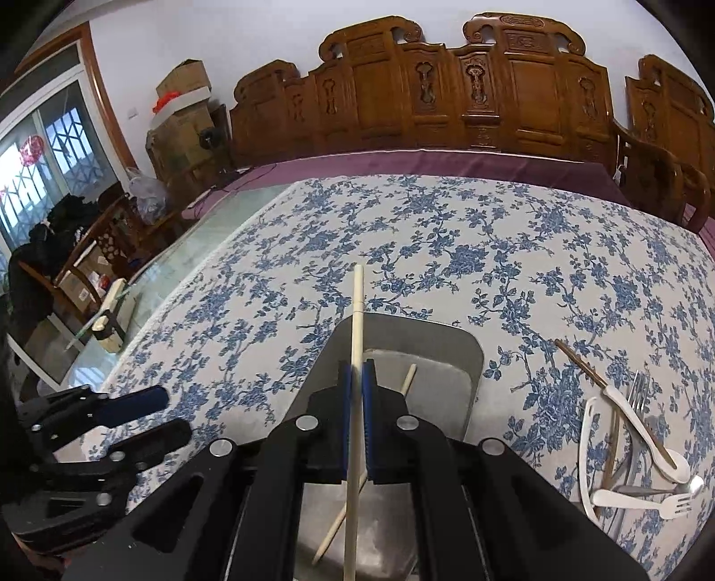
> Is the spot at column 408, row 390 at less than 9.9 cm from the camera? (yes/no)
no
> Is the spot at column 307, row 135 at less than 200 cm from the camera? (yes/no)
yes
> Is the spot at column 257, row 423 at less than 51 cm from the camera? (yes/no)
yes
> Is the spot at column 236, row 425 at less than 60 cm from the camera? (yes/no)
yes
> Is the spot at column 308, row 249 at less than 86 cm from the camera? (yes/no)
yes
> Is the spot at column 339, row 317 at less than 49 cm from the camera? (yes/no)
yes
